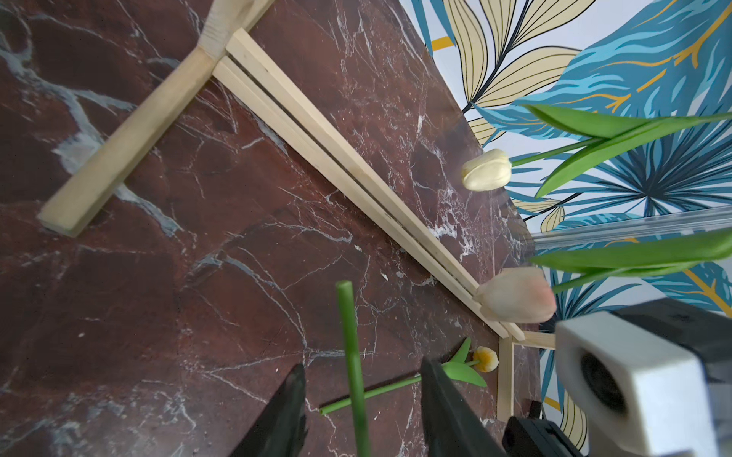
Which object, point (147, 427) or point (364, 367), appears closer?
point (147, 427)

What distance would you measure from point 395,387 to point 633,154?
711 mm

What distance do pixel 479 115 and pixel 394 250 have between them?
0.437 metres

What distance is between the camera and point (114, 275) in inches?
5.55

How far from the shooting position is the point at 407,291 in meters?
0.322

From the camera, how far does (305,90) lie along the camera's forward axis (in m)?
0.254

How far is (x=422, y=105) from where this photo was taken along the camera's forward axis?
0.425m

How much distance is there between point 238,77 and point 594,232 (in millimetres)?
977

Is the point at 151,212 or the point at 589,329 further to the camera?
the point at 151,212

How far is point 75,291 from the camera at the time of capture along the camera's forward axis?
130 millimetres

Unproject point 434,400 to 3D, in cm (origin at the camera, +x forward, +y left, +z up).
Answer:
(7.8, -2.1, -4.9)

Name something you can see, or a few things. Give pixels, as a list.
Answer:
- pink tulip (517,294)
- stem (351,336)
- cream-white tulip (486,175)

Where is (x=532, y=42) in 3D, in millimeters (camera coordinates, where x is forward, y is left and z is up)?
(453, -296, 308)

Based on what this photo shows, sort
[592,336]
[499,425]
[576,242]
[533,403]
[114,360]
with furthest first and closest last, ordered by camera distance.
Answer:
[576,242]
[533,403]
[499,425]
[114,360]
[592,336]

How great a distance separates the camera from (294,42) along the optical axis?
0.254 m

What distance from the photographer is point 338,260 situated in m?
0.252

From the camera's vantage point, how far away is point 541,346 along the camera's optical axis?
463 millimetres

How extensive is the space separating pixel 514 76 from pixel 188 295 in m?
0.619
